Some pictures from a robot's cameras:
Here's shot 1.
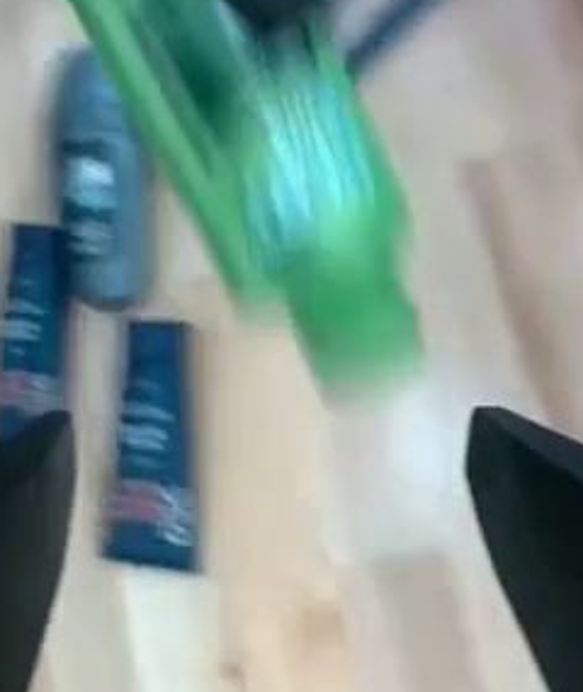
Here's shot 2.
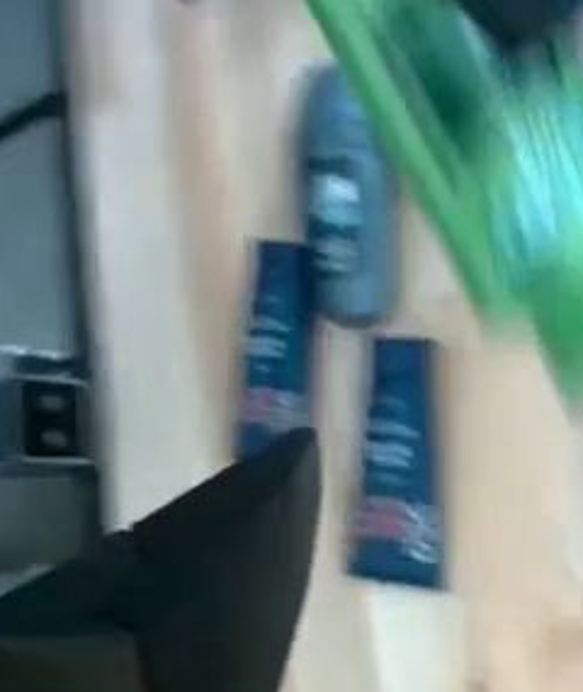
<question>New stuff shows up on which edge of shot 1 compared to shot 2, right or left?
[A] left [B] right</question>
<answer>B</answer>
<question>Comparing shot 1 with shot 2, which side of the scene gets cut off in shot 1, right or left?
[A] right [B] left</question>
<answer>B</answer>
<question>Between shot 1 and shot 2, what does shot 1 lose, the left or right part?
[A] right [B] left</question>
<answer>B</answer>
